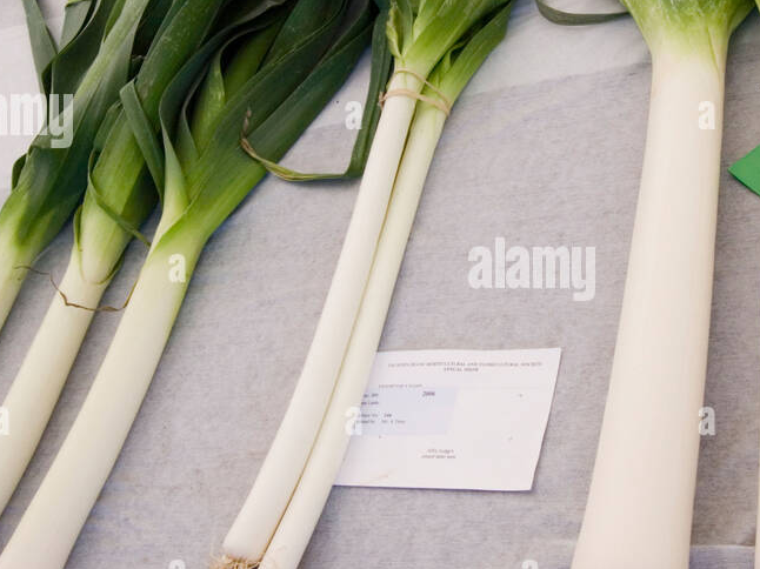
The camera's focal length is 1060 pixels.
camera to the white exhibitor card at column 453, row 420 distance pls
It's about 71.2 centimetres away.

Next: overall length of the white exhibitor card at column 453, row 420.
14.2 centimetres end to end.

